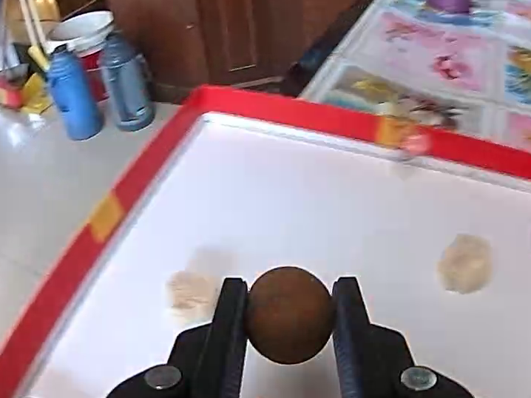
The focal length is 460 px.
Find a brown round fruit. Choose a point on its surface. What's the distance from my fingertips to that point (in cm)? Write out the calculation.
Where the fingertips would meet: at (285, 296), depth ≈ 13.1 cm
Brown round fruit: at (289, 306), depth ≈ 10.7 cm
Ahead = object depth - fingertip depth = 10.7 - 13.1 = -2.4 cm
Right of the fingertips ≈ 0.1 cm
Down from the fingertips ≈ -0.4 cm
Total distance = sqrt(ahead^2 + right^2 + down^2) = sqrt((-2.4)^2 + 0.1^2 + (-0.4)^2) = 2.4 cm
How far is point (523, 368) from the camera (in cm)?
18.3
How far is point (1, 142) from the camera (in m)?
1.670
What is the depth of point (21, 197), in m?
1.408
